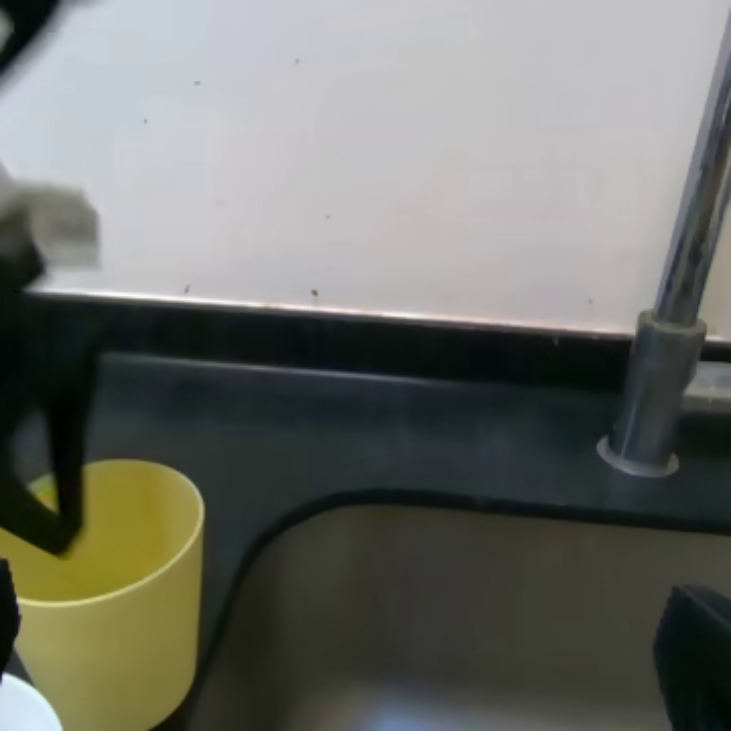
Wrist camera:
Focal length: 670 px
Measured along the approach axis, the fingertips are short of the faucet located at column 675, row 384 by 25 centimetres.
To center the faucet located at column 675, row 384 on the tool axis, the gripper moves 18 centimetres to the right and 10 centimetres down.
